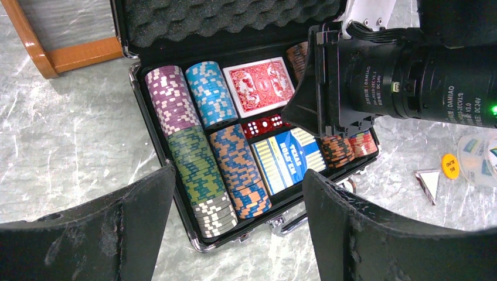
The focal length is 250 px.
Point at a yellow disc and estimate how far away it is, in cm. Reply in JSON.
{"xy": [450, 166], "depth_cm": 48.9}
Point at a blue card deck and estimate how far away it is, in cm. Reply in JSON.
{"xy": [290, 158], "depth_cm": 31.6}
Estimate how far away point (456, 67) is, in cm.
14.8
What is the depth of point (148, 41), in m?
0.251
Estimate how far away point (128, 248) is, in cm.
9.2
